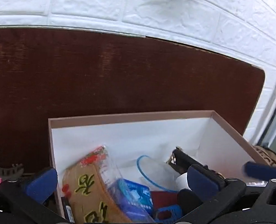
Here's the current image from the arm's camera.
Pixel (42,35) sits 209 mm from the camera.
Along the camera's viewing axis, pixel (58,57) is 230 mm out.
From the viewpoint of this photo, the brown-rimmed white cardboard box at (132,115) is 306 mm away.
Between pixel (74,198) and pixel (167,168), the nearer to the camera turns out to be pixel (74,198).
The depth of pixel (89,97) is 274 mm.
